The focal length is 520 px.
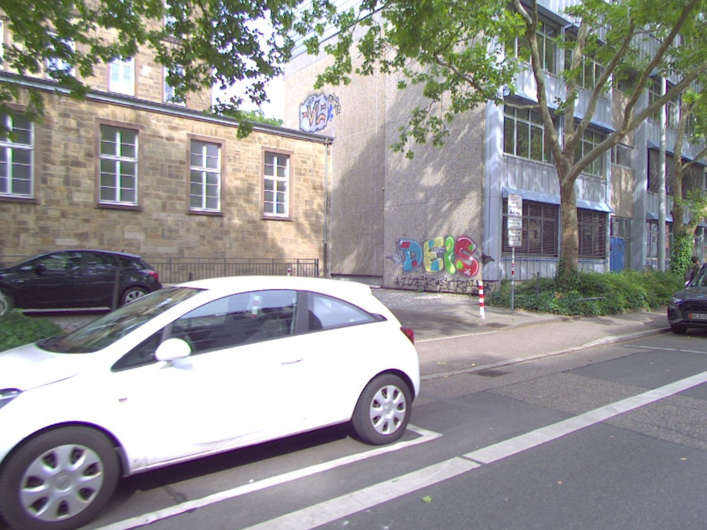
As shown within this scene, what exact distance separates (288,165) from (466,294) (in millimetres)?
11660

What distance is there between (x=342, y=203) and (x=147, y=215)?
30.9ft

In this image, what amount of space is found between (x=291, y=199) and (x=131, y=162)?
24.5ft

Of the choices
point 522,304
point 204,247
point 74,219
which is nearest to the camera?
point 522,304

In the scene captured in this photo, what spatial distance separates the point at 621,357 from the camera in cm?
879

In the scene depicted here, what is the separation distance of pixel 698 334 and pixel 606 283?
13.9 ft

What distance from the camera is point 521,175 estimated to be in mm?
20160

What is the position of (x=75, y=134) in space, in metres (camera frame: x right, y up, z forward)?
(-10.63, 4.81, 20.65)

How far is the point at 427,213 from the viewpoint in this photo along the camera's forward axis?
22.0 metres

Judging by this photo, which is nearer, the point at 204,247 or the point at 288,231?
the point at 204,247

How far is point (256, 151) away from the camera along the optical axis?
25.2 meters

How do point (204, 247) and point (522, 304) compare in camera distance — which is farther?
point (204, 247)

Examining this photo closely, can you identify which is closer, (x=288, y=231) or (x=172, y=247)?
(x=172, y=247)

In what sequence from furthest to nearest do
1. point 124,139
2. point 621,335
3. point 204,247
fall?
point 204,247 → point 124,139 → point 621,335

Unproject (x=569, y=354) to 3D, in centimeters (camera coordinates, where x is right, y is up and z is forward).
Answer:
(393, -157, 924)

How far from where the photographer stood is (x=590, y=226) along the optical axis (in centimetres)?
2372

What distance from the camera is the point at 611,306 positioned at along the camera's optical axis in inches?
583

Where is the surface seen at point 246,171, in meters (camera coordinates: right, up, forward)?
(-5.01, 4.25, 24.86)

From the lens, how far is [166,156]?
22690 mm

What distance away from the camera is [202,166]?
23.8 meters

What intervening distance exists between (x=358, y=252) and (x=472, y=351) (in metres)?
16.7

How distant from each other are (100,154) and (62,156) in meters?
1.36

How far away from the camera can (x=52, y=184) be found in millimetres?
20221
